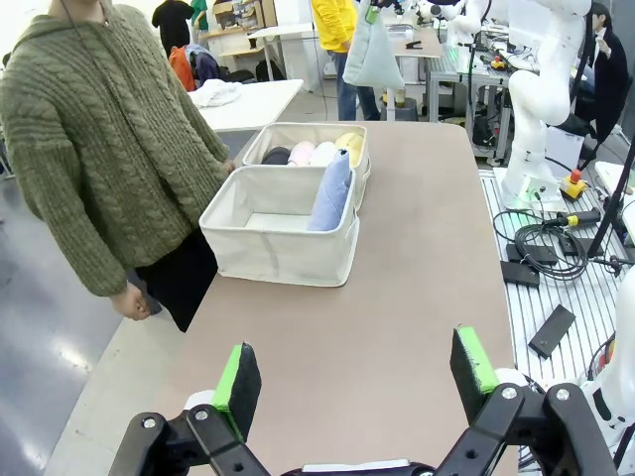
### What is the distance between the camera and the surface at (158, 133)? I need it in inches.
25 in

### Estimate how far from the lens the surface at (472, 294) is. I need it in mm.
686 mm

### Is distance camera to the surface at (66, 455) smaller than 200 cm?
yes

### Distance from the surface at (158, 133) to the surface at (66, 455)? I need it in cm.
140 cm

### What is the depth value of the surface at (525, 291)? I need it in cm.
87 cm

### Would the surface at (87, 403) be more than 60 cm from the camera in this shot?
yes

